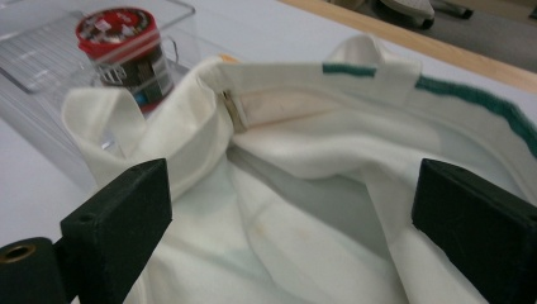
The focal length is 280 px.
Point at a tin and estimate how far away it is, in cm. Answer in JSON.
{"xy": [118, 36], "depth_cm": 22.0}
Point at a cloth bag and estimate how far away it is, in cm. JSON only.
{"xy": [295, 142], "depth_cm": 20.6}
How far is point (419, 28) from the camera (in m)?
1.60
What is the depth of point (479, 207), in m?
0.07
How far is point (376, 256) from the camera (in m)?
0.20
